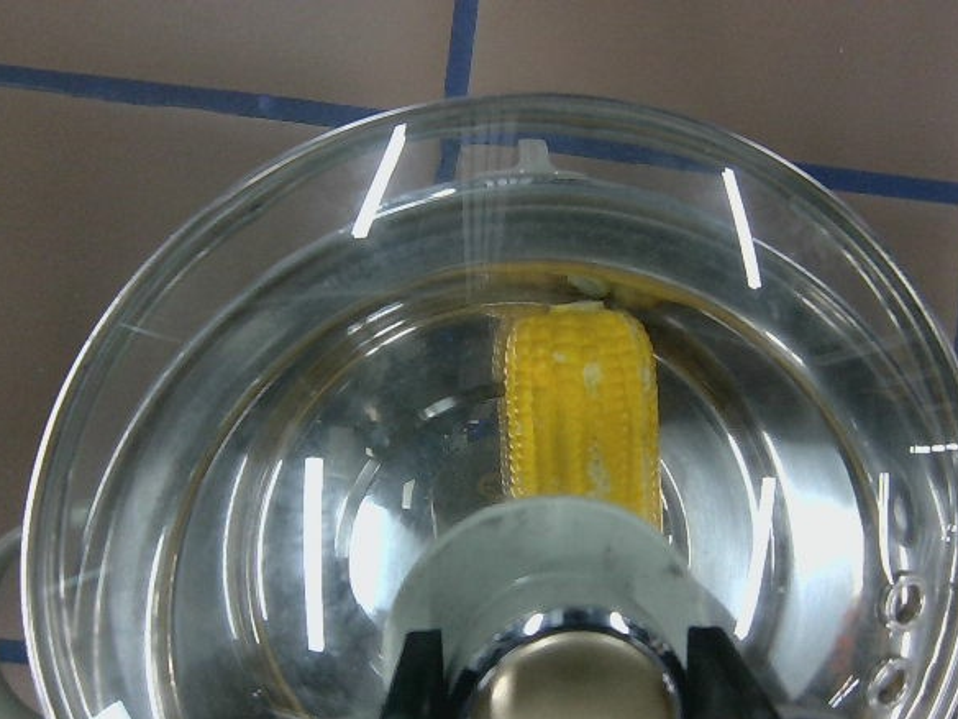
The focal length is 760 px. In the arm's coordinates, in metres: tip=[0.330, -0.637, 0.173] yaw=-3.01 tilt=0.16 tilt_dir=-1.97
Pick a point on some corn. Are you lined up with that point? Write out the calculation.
Corn: at (576, 360)
Spot straight below the gripper: (564, 668)
Gap right in the picture ≈ 0.014 m
Gap up in the picture ≈ 0.070 m
Picture right, in the arm's axes = (cos(yaw), sin(yaw)) = (cos(-3.01), sin(-3.01)) = (-0.991, -0.131)
Picture up, in the arm's axes = (-sin(yaw), cos(yaw)) = (0.131, -0.991)
Move = gap right × picture right + gap up × picture up = 0.014 × (-0.991, -0.131) + 0.070 × (0.131, -0.991) = (-0.005, -0.071) m
New position = tip + move = (0.330, -0.637) + (-0.005, -0.071) = (0.325, -0.708) m
Length of the move = √((-0.005)² + (-0.071)²) = 0.071 m
Lined up (within 0.02 m)? 0.071 ≥ 0.02, so no
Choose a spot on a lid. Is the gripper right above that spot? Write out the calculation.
Lid: at (273, 425)
Spot straight below the gripper: (564, 668)
Gap right in the picture ≈ -0.070 m
Gap up in the picture ≈ 0.053 m
Picture right, in the arm's axes = (cos(yaw), sin(yaw)) = (cos(-3.01), sin(-3.01)) = (-0.991, -0.131)
Picture up, in the arm's axes = (-sin(yaw), cos(yaw)) = (0.131, -0.991)
Move = gap right × picture right + gap up × picture up = -0.070 × (-0.991, -0.131) + 0.053 × (0.131, -0.991) = (0.076, -0.043) m
New position = tip + move = (0.330, -0.637) + (0.076, -0.043) = (0.406, -0.680) m
Length of the move = √(0.076² + (-0.043)²) = 0.087 m
Lined up (within 0.02 m)? 0.087 ≥ 0.02, so no
